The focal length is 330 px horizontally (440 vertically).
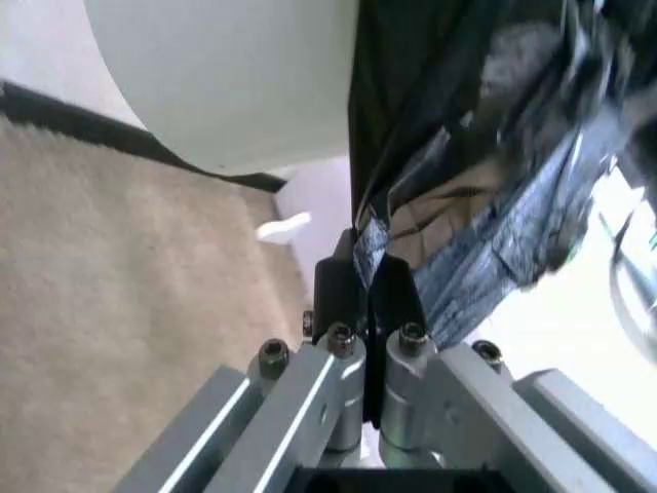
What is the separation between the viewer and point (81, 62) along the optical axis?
1.547 ft

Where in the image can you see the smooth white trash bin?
(226, 77)

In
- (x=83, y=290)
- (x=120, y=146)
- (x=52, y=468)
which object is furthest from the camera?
(x=120, y=146)

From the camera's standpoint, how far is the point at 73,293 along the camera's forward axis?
0.46 m

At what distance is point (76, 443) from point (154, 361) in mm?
134

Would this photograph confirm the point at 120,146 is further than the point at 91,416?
Yes

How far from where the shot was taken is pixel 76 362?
43.0 centimetres

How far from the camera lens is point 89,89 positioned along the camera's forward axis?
0.51 metres

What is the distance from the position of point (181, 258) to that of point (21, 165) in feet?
0.84

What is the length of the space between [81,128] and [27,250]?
189 mm

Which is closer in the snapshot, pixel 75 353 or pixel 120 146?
pixel 75 353

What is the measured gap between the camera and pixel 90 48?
465mm

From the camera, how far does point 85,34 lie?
44.7 cm

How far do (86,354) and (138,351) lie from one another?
0.07 meters

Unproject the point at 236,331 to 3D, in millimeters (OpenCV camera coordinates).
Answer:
(-186, 127, 693)

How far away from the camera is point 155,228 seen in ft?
2.05

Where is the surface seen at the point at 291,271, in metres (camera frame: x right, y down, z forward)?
(-0.102, 0.047, 0.978)

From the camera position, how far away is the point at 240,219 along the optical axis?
0.88 metres
